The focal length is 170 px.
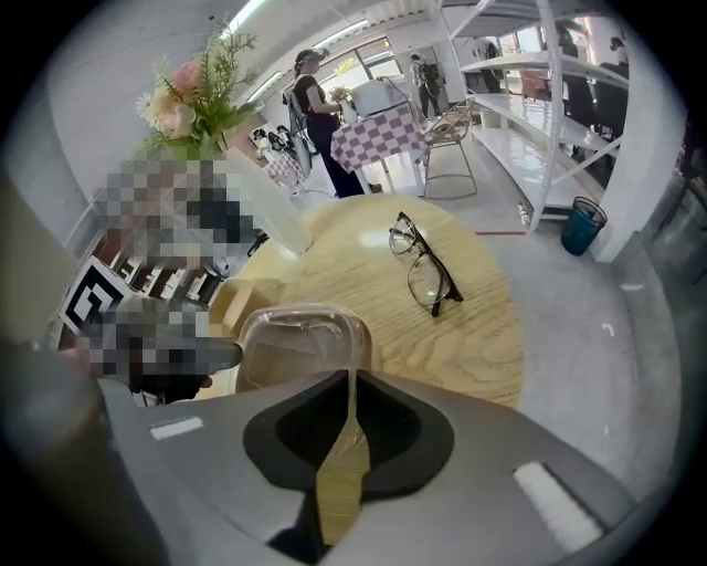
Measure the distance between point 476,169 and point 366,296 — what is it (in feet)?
6.42

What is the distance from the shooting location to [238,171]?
17.7cm

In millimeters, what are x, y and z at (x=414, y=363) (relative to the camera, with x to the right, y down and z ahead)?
(57, 69, 141)

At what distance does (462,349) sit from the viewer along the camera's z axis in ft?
0.42

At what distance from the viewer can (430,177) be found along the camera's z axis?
1.43 metres

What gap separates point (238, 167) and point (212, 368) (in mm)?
254

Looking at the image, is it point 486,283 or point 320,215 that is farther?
point 320,215

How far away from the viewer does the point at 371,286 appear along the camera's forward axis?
0.20 metres

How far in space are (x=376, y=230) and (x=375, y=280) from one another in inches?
3.65

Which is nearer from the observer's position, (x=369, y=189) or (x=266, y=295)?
(x=266, y=295)

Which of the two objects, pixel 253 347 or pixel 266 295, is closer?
pixel 253 347

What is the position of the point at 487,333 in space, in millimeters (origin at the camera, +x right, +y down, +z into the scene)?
(120, 40, 122)

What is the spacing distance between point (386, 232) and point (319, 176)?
3.58m

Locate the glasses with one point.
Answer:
(421, 265)

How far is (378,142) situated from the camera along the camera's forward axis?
3.334ft

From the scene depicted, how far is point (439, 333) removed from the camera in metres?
0.14

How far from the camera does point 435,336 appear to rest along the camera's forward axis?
0.470 feet

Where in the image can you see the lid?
(295, 347)

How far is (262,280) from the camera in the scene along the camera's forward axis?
334 millimetres
